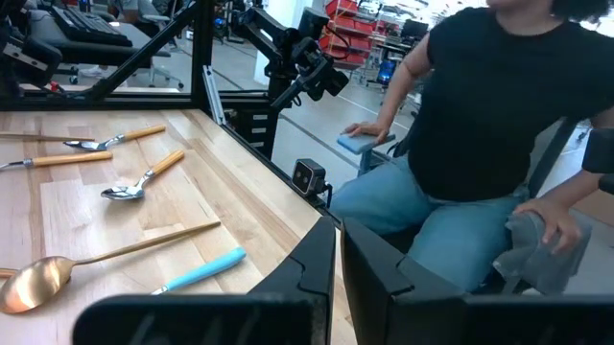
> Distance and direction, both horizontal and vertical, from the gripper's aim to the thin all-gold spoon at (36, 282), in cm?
24.6 cm to the left; 12.2 cm down.
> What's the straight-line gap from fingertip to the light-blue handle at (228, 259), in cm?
25.7 cm.
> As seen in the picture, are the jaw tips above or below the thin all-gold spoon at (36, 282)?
Above.
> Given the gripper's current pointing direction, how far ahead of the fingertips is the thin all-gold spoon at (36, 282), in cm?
12.1 cm.
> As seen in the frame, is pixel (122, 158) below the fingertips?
No.
